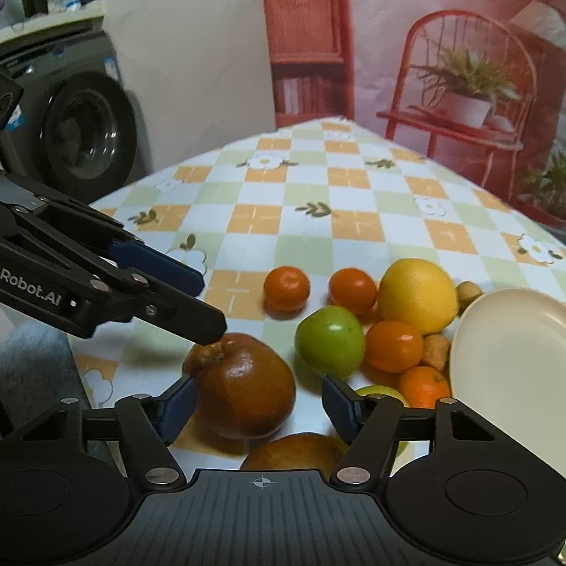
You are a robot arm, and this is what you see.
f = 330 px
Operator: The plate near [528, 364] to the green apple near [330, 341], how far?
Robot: 177 mm
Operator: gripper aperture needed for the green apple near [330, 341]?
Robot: 46 mm
